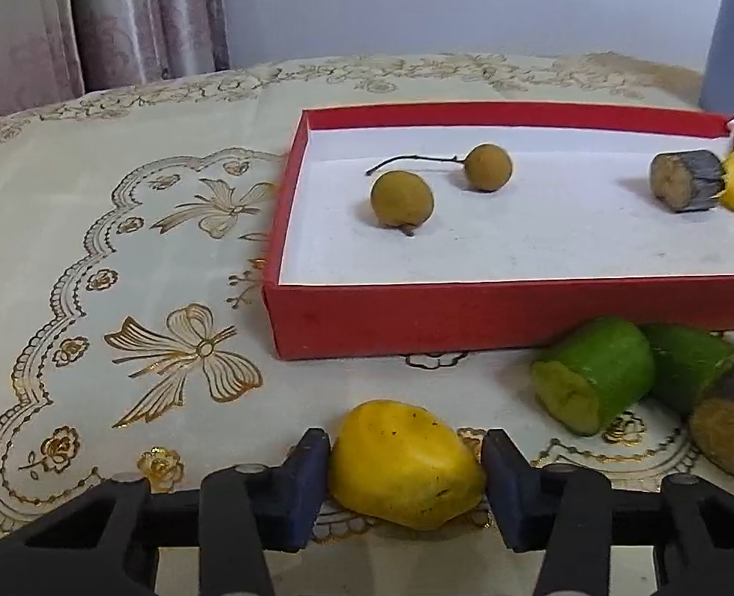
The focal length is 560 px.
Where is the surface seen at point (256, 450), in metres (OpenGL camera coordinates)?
(-0.037, -0.050, -0.180)

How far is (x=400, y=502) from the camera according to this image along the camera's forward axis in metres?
0.14

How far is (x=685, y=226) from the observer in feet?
0.91

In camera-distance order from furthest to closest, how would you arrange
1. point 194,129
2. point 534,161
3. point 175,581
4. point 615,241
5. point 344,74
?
point 344,74, point 194,129, point 534,161, point 615,241, point 175,581

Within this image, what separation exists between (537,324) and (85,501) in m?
0.16

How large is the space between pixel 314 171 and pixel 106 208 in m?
0.14

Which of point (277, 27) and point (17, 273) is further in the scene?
point (277, 27)

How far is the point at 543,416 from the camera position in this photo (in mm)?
186

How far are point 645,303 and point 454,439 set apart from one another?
3.90 inches

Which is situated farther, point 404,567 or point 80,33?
point 80,33

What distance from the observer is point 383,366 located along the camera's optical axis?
208 millimetres

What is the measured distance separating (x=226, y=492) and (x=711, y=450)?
6.19 inches

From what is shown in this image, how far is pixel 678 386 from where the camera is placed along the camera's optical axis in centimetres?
17.1

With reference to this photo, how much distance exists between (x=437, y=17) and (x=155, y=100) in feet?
2.54

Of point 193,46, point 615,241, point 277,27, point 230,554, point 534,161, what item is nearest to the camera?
point 230,554

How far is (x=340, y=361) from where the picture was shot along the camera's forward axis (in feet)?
0.70

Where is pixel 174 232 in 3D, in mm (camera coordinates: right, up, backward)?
(-106, 36, -294)

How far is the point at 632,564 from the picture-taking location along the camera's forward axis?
135 millimetres

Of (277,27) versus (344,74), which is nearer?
(344,74)

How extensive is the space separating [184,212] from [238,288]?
0.288ft

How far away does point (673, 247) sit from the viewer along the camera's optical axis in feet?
0.86

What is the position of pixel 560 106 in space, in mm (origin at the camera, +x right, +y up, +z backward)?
(125, 127, -339)

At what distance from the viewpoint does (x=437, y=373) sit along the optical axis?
205 mm
